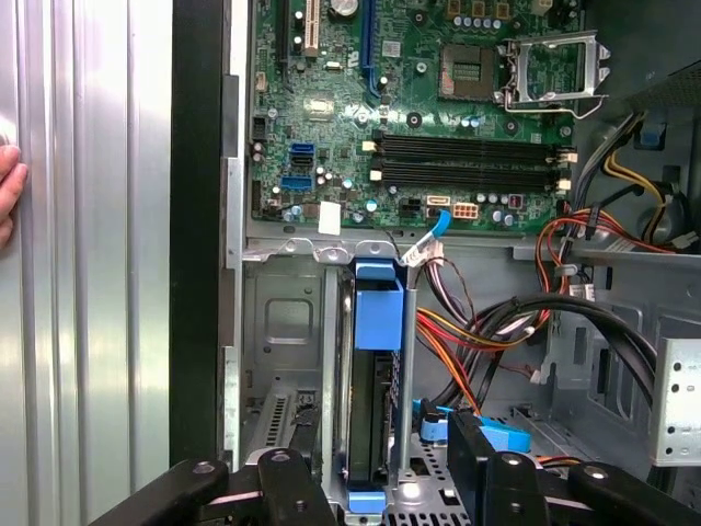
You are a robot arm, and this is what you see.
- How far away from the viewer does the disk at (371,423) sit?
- approximately 20.1 centimetres
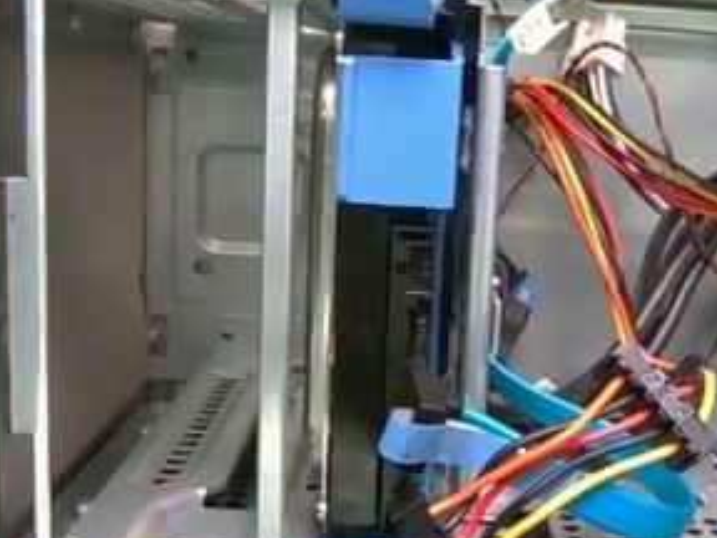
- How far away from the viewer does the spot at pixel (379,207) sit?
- approximately 18.6 centimetres
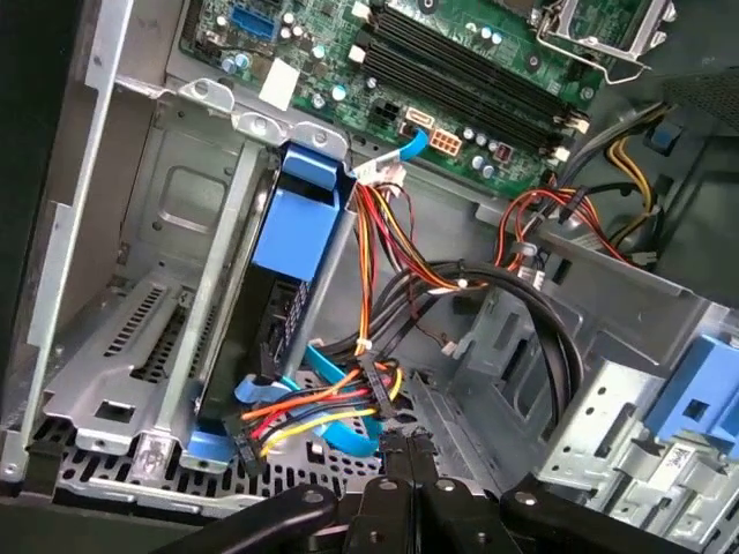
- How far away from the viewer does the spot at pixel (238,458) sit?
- approximately 18.6 centimetres
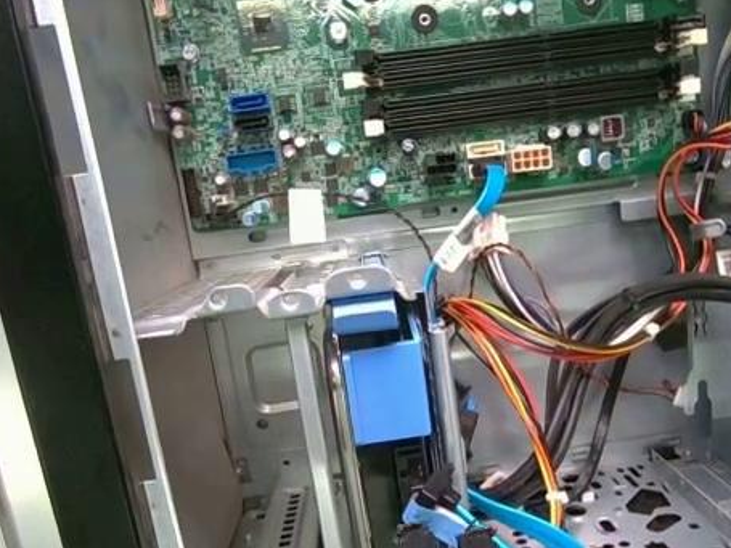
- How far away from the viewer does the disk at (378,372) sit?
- approximately 17.1 centimetres
